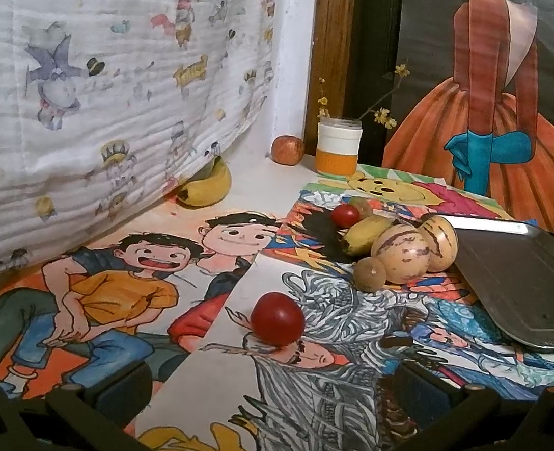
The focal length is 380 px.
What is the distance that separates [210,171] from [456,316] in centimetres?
35.8

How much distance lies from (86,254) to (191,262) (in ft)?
0.296

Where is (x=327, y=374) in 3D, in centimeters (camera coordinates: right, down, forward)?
(2.8, 8.1, 19.4)

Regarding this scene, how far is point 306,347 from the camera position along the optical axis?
0.719 ft

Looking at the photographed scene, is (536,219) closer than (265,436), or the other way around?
(265,436)

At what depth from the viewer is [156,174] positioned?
0.358 metres

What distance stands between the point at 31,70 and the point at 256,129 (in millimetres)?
534

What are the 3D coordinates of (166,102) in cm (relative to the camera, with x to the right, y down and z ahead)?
(-10.4, -12.0, 34.0)

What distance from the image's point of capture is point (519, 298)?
303 mm

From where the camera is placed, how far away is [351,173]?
70.1 centimetres

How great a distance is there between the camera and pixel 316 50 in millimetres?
723

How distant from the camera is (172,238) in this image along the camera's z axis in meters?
0.354

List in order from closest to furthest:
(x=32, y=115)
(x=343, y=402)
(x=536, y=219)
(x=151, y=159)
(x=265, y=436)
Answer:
(x=265, y=436) < (x=343, y=402) < (x=32, y=115) < (x=151, y=159) < (x=536, y=219)

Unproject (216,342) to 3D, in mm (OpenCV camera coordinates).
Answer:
(-36, 69, 215)

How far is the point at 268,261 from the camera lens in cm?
31.7

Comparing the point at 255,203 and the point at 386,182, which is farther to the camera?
the point at 386,182

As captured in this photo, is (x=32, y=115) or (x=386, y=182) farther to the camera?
(x=386, y=182)

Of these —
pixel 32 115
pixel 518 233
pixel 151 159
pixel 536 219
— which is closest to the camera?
pixel 32 115

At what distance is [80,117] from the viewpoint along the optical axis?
9.42 inches

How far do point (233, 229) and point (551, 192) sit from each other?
37.13 inches

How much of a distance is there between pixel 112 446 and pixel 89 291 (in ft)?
0.679

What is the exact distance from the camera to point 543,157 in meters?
0.839

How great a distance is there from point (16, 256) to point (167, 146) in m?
0.190
